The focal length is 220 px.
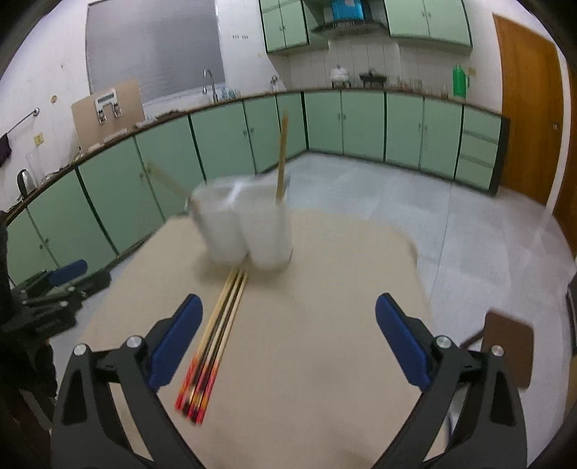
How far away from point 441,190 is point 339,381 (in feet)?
6.097

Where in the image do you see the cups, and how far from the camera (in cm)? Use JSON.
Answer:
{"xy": [249, 227], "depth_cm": 30.3}

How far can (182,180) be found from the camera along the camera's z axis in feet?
4.717

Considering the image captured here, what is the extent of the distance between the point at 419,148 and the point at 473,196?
0.656 meters

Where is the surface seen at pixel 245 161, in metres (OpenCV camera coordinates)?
(-0.378, -0.646, 1.803)

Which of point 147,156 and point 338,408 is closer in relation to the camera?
point 338,408

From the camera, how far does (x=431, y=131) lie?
145.8 centimetres

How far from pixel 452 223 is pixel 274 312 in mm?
1394

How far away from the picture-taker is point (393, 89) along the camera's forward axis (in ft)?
4.824

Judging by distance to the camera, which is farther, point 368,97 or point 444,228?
point 368,97

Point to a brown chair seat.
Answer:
(508, 346)

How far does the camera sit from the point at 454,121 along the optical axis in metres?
1.261

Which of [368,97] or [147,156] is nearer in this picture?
[147,156]

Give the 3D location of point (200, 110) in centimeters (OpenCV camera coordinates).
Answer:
(-64.9, -91.8, 132.7)

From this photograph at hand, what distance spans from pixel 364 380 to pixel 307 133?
2.539 m

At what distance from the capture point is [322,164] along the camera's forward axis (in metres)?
2.123

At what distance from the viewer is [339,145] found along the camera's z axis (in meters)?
2.180

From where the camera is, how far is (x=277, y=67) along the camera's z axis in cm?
224.8

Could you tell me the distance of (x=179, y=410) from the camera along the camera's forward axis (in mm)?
168
